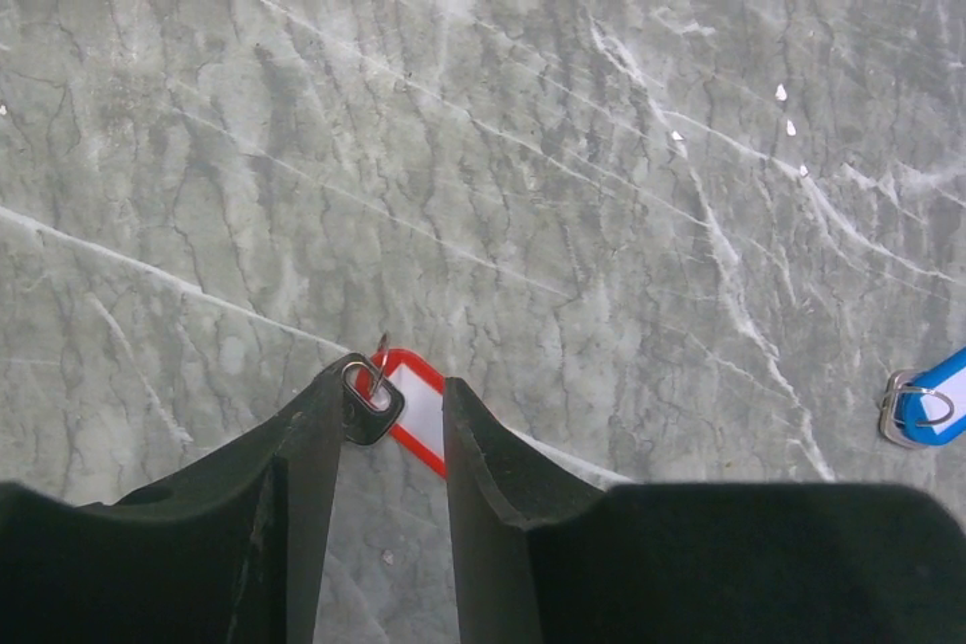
Would it be a mistake to describe the red key at [417, 407] as being to the right of the blue key at [934, 403] in this photo?

yes

If a divider is placed between the blue key at [934, 403] and the red key at [417, 407], on which side of it in the image does the blue key at [934, 403] end up, right or left?

right

